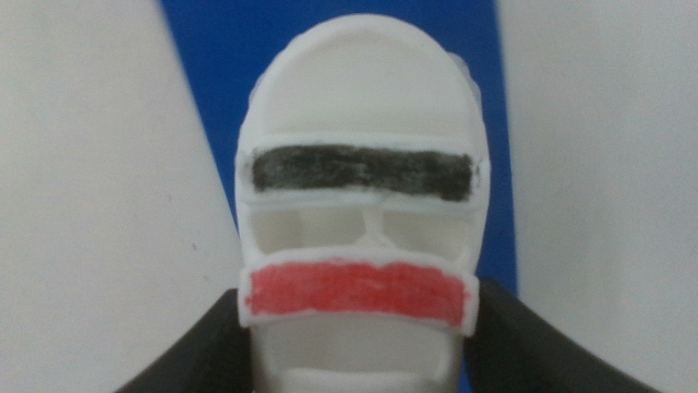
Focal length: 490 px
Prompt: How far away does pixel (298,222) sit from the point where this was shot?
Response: It's about 0.108 meters away.

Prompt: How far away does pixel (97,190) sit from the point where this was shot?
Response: It's about 0.168 meters away.

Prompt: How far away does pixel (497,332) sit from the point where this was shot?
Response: It's about 0.098 meters away.

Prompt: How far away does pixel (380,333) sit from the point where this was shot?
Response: It's about 0.105 meters away.

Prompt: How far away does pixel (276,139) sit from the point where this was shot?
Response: It's about 0.106 meters away.

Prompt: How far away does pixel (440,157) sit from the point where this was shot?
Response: It's about 0.107 meters away.

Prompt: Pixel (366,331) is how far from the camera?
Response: I'd estimate 0.105 meters.

